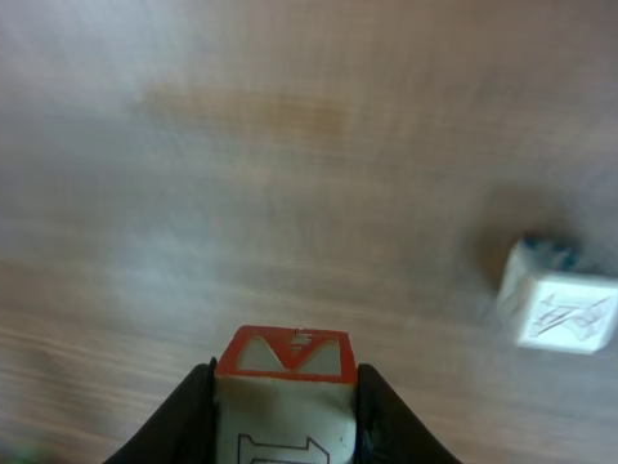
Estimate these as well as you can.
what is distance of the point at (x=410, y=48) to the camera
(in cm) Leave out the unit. 14.5
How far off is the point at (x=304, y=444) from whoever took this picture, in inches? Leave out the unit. 3.2
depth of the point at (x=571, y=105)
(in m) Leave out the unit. 0.148
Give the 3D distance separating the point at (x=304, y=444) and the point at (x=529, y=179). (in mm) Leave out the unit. 130
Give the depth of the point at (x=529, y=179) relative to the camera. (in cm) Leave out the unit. 16.1
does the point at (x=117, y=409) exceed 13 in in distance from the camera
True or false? False
